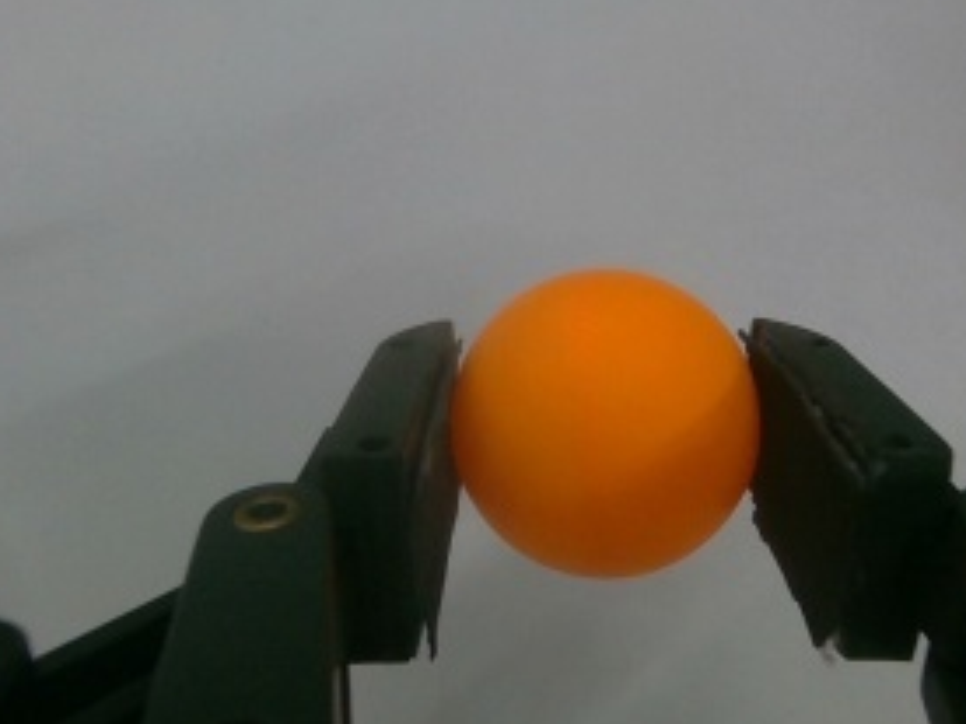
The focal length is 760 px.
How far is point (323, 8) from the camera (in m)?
0.239
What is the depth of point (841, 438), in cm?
6.6
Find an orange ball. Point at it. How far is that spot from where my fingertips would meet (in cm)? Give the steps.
Where the fingertips would meet: pixel (593, 386), depth ~ 11.4 cm
Orange ball: pixel (603, 400), depth ~ 7.5 cm
Ahead = object depth - fingertip depth = 7.5 - 11.4 = -3.9 cm
Right of the fingertips ~ -0.2 cm
Down from the fingertips ~ -0.1 cm
Distance = sqrt(ahead**2 + right**2 + down**2) = sqrt((-3.9)**2 + (-0.2)**2 + (-0.1)**2) = 3.9 cm
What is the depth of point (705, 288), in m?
0.219
